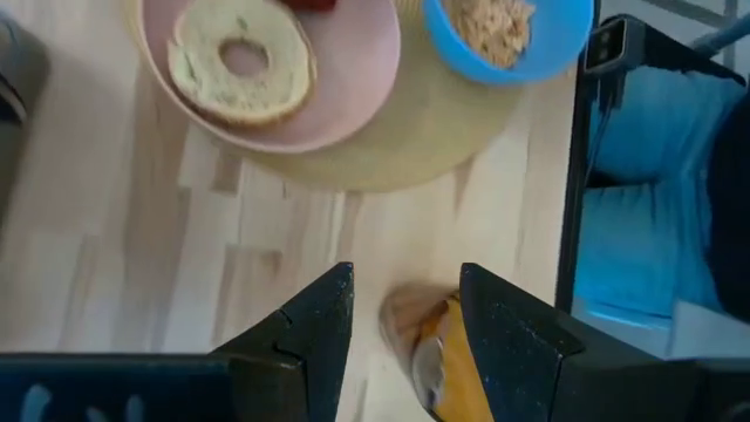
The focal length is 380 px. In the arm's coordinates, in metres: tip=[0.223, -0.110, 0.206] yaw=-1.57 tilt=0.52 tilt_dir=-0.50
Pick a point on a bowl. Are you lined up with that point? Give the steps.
Bowl: at (353, 33)
Spot straight below the gripper: (319, 261)
Error right in the picture ≈ 0.023 m
Error up in the picture ≈ 0.201 m
Picture right, in the arm's axes = (cos(yaw), sin(yaw)) = (cos(-1.57), sin(-1.57)) = (0.001, -1.000)
Picture up, in the arm's axes = (-sin(yaw), cos(yaw)) = (1.000, 0.001)
Move = error right * picture right + error up * picture up = 0.023 * (0.001, -1.000) + 0.201 * (1.000, 0.001) = (0.201, -0.023) m
Goal = tip + move = (0.223, -0.110) + (0.201, -0.023) = (0.424, -0.133) m
Distance to move = sqrt(0.201^2 + (-0.023)^2) = 0.202 m
Lined up (within 0.02 m)? 0.202 >= 0.02, so no
